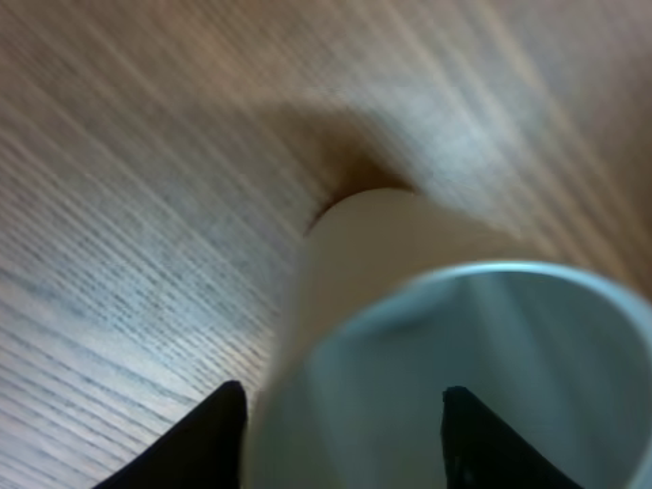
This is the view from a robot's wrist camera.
(1) distance camera point (313, 29)
Solution: That's 12.4 cm.
(2) Point (125, 379) vs point (155, 118), which is nearer the lens?
Solution: Point (155, 118) is nearer the lens.
(3) Depth estimate for point (201, 127), please.
Solution: Approximately 13.2 cm.
